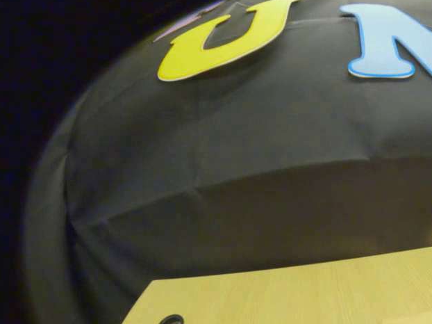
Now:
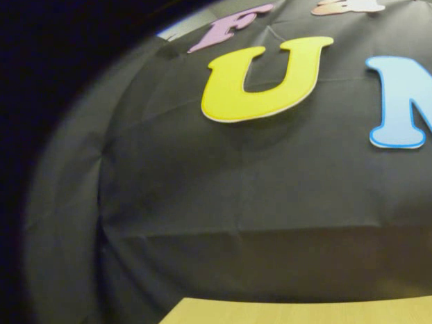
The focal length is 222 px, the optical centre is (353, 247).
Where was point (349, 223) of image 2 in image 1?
[329, 162]
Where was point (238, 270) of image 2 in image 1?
[204, 238]
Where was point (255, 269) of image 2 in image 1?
[223, 233]
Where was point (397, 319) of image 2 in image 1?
[402, 278]
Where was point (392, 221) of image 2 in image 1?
[383, 156]
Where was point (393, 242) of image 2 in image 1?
[387, 182]
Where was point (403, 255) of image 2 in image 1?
[401, 198]
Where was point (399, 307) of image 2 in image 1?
[401, 263]
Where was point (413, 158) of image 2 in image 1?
[402, 88]
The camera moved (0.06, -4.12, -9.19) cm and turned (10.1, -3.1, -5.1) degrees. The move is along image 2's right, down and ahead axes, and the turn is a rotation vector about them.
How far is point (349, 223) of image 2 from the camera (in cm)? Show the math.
Same point in image 1: (329, 162)
Lens distortion: too large to triangulate
Depth by eye ≈ 44.4 cm
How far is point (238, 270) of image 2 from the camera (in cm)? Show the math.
Same point in image 1: (204, 238)
Lens distortion: too large to triangulate
Depth by eye ≈ 45.9 cm
